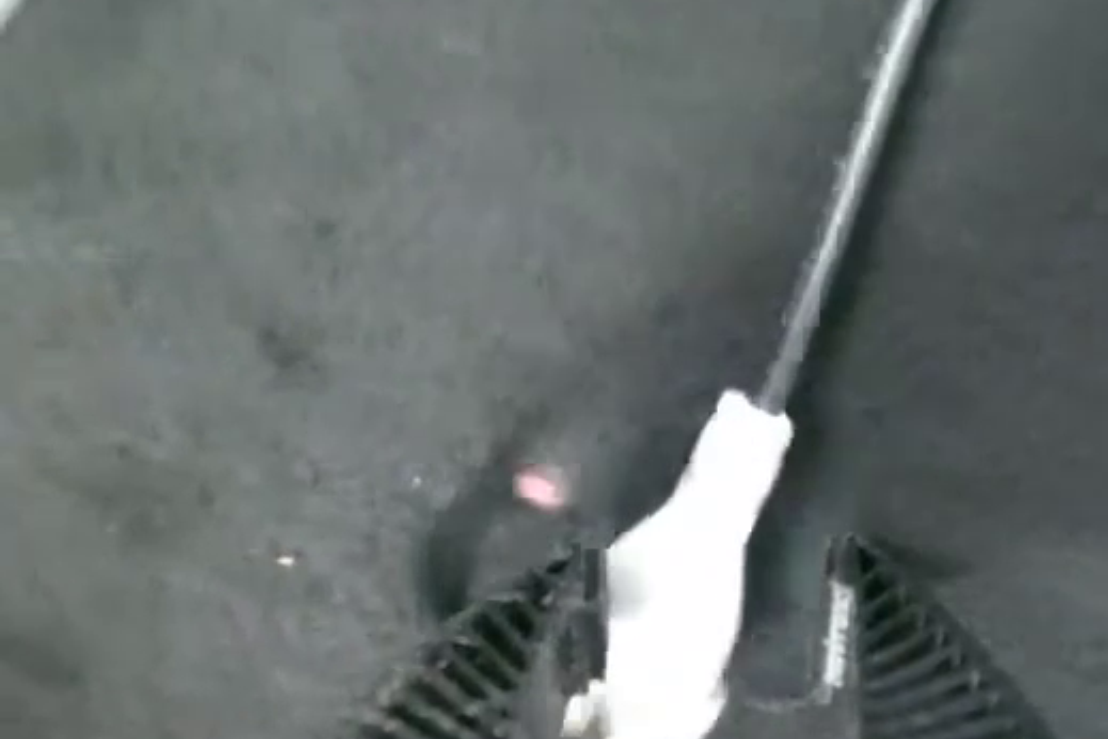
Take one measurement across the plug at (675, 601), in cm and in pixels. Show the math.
Physical span ≈ 1.7 cm
Edge pixels: (607, 584), (741, 619)
Span in pixels = sqrt((741 - 607)^2 + (619 - 584)^2) = 138 px
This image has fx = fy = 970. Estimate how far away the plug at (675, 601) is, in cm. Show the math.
Depth = focal length * physical span / span in pixels = 970 * 1.7 / 138 = 11.9 cm
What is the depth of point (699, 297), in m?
0.112
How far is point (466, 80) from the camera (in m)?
0.105
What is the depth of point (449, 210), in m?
0.110
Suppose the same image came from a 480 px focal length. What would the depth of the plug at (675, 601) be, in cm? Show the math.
Depth = focal length * physical span / span in pixels = 480 * 1.7 / 138 = 5.9 cm
